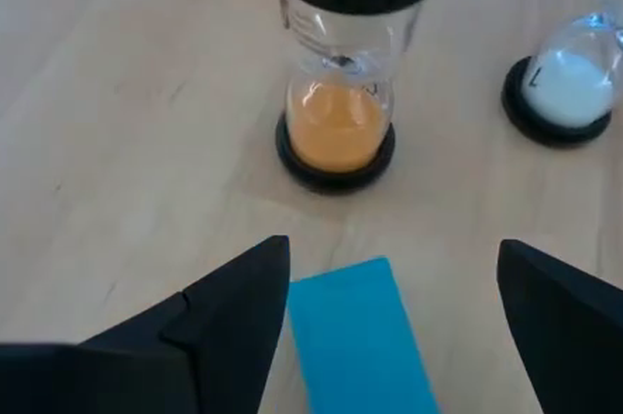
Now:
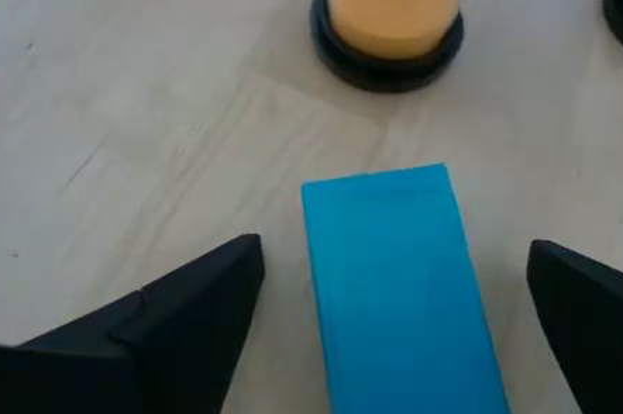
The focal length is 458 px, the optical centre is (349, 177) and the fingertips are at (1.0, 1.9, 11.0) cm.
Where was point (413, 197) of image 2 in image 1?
[364, 286]
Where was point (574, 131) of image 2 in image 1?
[484, 207]
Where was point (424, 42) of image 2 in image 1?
[364, 158]
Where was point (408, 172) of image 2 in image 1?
[359, 266]
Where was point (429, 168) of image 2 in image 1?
[375, 261]
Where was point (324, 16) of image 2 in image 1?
[287, 144]
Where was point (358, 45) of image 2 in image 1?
[314, 165]
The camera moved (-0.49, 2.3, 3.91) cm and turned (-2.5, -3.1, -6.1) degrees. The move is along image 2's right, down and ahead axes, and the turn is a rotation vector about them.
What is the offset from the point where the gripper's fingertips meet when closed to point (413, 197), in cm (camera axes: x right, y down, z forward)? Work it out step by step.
Match in image 1: (364, 286)
Lens distortion: small
Corrected for the turn = (364, 286) rotated by (2.5, 3.1, 6.1) degrees = (378, 268)
Shift in y = 268 − 197 = 71 px
Pixels from centre = 268 − 177 = 91 px
Depth = (focal length × move down − pixels from centre × move ahead) / shift = (458 × 2.3 − 91 × 3.91) / 71 = (1053.4 − 355.81) / 71 = 697.59 / 71 = 9.8 cm
Right of the camera = (x − centre x) × depth / focal length = (413 − 349) × 9.8 / 458 = 1.4 cm
Down from the camera = (y − centre y) × depth / focal length = (197 − 177) × 9.8 / 458 = 0.4 cm
From the fingertips = (right, down, depth) − fingertips = (1.4, 0.4, 9.8) − (1.0, 1.9, 11.0) = (0.4, -1.5, -1.2) cm
Would closing now pinch that exact spot? maybe
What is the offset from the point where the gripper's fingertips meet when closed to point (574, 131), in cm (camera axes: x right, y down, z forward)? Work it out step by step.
Match in image 1: (484, 207)
Lens distortion: small
Corrected for the turn = (484, 207) rotated by (2.5, 3.1, 6.1) degrees = (508, 203)
Shift in y = 203 − 131 = 72 px
Pixels from centre = 203 − 177 = 26 px
Depth = (focal length × move down − pixels from centre × move ahead) / shift = (458 × 2.3 − 26 × 3.91) / 72 = (1053.4 − 101.66) / 72 = 951.74 / 72 = 13.2 cm
Right of the camera = (x − centre x) × depth / focal length = (574 − 349) × 13.2 / 458 = 6.5 cm
Down from the camera = (y − centre y) × depth / focal length = (131 − 177) × 13.2 / 458 = -1.3 cm
From the fingertips = (right, down, depth) − fingertips = (6.5, -1.3, 13.2) − (1.0, 1.9, 11.0) = (5.5, -3.2, 2.2) cm
Would closing now pinch that exact spot? no
